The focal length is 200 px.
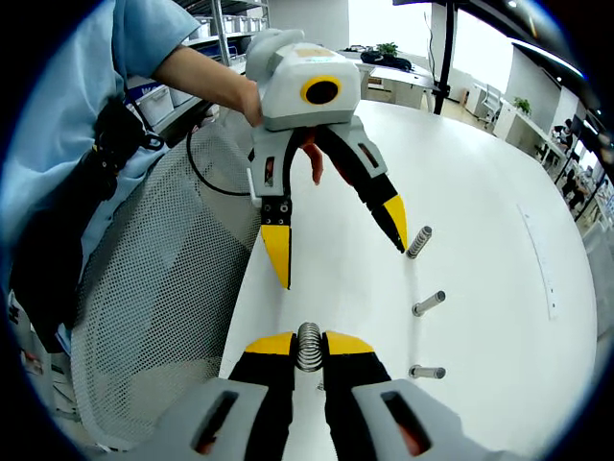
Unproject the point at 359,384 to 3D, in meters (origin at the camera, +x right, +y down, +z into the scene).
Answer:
(0.018, 0.053, 0.057)

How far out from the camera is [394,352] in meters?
0.186

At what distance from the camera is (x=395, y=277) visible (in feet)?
0.779

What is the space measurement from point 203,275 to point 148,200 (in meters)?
0.120

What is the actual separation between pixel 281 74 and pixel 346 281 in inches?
8.66

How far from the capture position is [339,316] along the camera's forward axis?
21.6 cm

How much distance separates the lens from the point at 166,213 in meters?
0.198

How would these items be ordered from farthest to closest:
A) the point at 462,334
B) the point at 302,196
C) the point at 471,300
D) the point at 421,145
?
1. the point at 421,145
2. the point at 302,196
3. the point at 471,300
4. the point at 462,334

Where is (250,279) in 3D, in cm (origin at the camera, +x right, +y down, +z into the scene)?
(-7.6, 5.3, 24.7)

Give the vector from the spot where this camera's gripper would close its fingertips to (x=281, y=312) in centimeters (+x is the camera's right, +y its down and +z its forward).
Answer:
(-3.7, 2.4, 9.7)

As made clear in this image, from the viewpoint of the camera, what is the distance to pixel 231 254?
27.6 centimetres

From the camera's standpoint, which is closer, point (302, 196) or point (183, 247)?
point (183, 247)

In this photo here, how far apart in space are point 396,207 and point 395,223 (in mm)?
13

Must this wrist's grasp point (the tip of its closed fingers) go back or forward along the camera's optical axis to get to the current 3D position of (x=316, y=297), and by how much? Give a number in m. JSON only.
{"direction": "forward", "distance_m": 0.105}

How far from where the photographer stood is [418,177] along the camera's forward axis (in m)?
0.340

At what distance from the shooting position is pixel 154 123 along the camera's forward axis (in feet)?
2.815

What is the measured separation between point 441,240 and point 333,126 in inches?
9.10

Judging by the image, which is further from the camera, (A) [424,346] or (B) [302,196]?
(B) [302,196]

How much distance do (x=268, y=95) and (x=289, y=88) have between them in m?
0.017

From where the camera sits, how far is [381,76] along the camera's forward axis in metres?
0.587

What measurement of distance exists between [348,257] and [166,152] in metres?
0.279

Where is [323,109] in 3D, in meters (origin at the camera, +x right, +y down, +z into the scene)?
(0.010, -0.096, 0.131)

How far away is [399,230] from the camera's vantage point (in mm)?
159

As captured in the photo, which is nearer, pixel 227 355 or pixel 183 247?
pixel 227 355

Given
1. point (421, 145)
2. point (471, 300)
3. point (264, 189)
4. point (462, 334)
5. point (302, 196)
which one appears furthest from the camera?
point (421, 145)

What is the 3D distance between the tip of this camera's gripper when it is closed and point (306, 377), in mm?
103

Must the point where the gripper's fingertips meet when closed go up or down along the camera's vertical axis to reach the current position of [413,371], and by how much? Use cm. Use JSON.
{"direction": "down", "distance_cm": 8.6}
